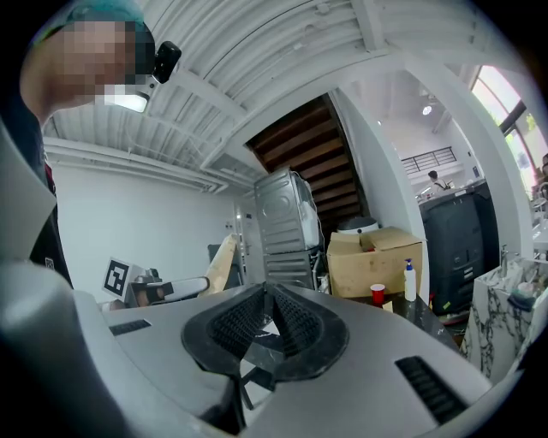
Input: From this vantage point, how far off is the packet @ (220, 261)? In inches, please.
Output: 8.5 inches
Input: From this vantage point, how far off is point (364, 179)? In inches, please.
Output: 71.3 inches
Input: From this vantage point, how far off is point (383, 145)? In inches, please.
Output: 28.3 inches
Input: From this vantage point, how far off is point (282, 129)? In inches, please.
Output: 59.4 inches
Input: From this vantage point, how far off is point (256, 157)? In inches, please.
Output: 73.3 inches
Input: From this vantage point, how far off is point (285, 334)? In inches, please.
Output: 2.9 inches
